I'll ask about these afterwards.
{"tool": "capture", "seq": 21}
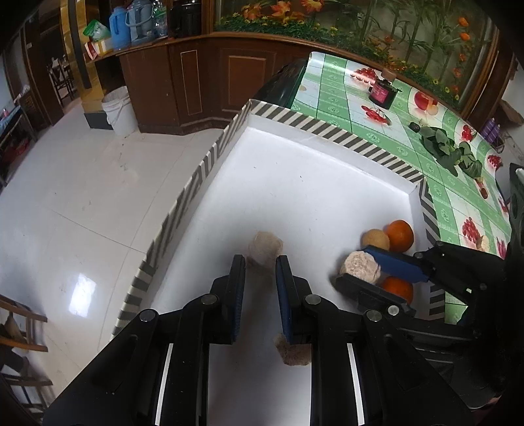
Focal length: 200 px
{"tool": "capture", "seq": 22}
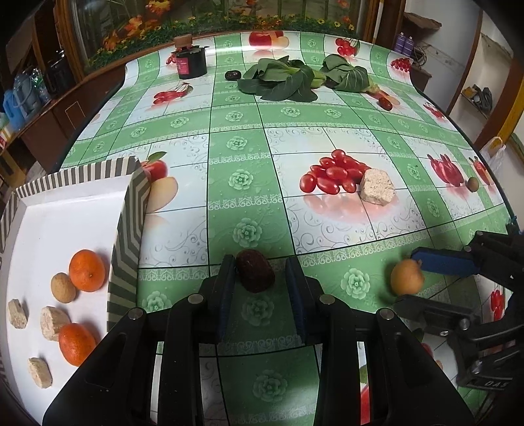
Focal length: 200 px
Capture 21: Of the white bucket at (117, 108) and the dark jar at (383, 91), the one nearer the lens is the dark jar.
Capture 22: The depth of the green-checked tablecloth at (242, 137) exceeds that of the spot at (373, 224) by 5 cm.
